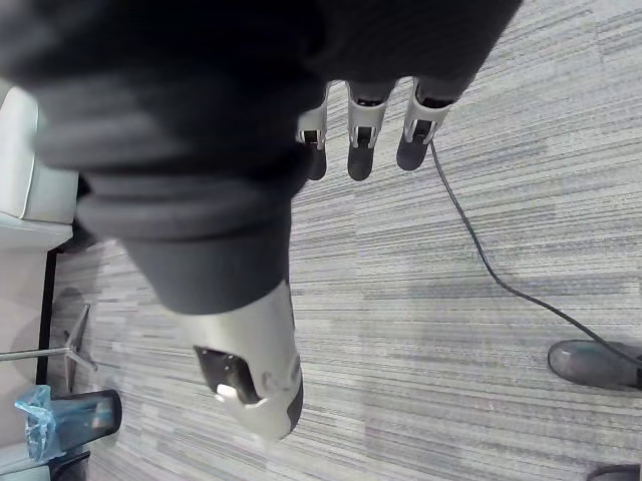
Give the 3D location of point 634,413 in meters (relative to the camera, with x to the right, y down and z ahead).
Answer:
(0.454, 0.230, 0.412)

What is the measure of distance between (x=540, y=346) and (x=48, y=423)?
4.948 feet

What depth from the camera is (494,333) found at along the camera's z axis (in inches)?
20.42

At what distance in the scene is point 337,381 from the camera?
2.168ft

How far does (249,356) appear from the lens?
0.227 feet

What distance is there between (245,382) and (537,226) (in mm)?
588

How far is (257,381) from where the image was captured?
0.073 metres

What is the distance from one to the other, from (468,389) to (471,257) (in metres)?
0.233

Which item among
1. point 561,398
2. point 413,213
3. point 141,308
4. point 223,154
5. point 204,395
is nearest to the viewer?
point 223,154

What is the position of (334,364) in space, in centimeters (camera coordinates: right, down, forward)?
(4.7, 25.2, 67.1)

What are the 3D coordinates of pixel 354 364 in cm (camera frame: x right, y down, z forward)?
(8.8, 24.2, 64.5)

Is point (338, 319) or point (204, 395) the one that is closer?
point (338, 319)

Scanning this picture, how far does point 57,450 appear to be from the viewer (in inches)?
41.99

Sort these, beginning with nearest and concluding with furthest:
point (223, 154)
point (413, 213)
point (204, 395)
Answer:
point (223, 154)
point (413, 213)
point (204, 395)

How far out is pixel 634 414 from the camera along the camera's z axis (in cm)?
41.2

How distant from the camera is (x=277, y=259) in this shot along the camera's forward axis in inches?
2.58

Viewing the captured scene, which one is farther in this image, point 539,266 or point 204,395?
point 204,395

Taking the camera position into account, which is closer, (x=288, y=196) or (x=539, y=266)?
(x=288, y=196)

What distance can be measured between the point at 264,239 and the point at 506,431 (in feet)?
2.021

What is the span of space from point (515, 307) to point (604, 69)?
0.416 m

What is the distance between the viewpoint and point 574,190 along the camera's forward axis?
0.486 m

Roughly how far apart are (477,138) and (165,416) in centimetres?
119.5

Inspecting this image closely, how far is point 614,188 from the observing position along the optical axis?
0.458 meters
